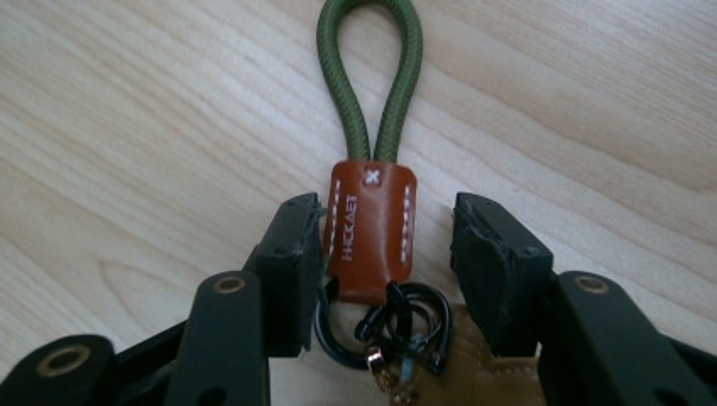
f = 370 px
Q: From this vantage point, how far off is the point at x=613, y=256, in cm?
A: around 10.9 cm
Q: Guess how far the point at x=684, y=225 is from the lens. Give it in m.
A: around 0.110 m
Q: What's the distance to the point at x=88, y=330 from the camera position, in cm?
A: around 10.9 cm
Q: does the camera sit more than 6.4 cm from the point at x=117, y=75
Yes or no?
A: yes
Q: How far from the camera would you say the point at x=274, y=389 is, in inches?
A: around 4.1 in
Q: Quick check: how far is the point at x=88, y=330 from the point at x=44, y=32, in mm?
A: around 103 mm
